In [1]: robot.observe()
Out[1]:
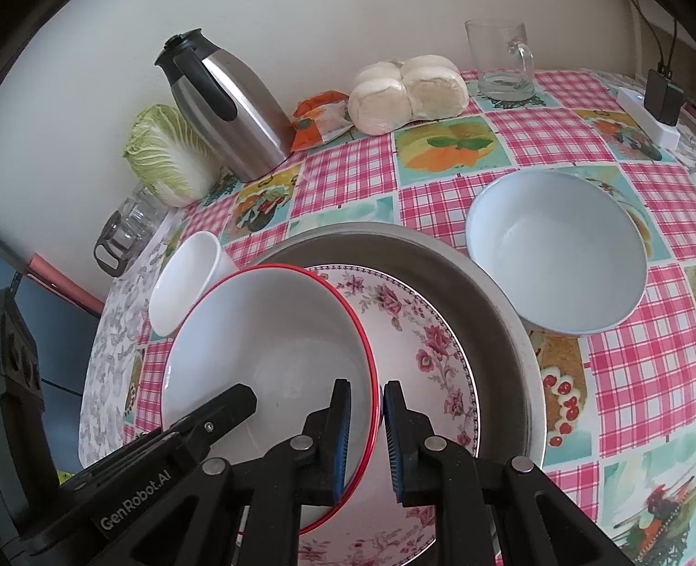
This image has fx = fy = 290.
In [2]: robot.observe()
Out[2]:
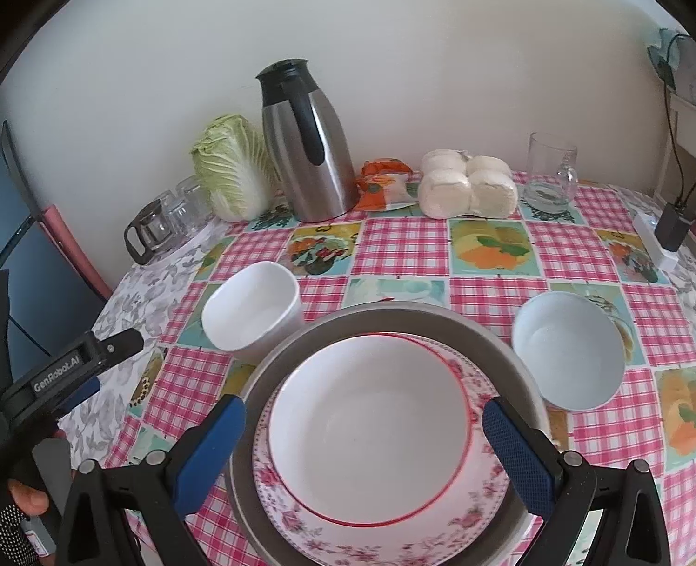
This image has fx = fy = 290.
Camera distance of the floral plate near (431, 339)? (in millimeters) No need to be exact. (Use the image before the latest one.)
130

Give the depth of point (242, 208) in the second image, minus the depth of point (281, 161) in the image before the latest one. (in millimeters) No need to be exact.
88

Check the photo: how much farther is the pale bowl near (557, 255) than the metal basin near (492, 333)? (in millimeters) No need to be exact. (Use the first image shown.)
34

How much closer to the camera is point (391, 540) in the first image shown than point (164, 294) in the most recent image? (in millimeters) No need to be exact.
363

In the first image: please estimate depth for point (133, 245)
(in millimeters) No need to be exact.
524

